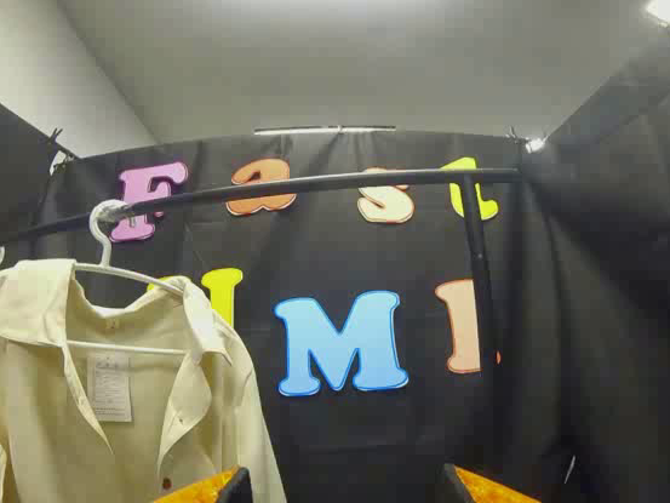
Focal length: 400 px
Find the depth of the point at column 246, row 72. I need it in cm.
220.2 centimetres
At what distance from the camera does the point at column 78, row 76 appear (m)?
1.743 metres
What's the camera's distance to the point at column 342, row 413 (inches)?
33.8 inches
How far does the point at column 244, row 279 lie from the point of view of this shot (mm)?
1045 millimetres
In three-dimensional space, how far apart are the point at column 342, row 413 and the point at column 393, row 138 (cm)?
100.2 centimetres
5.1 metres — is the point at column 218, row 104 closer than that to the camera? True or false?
true
